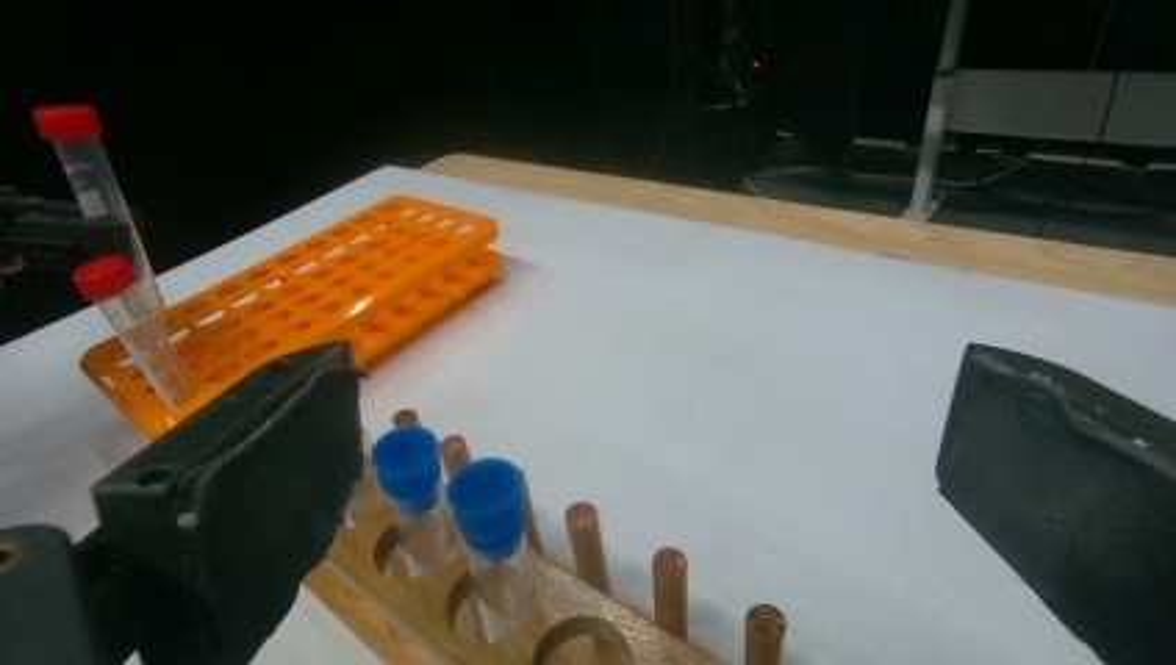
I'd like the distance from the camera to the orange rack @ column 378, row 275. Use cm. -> 38.7 centimeters.
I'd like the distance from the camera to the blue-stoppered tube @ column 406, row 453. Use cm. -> 14.8 centimeters.
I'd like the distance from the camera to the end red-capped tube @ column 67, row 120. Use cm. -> 25.6 centimeters.
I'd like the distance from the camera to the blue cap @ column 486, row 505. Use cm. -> 12.7 centimeters.
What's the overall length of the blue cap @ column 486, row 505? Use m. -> 0.021 meters.
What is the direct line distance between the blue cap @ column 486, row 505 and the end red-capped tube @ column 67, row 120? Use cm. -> 27.1 centimeters.
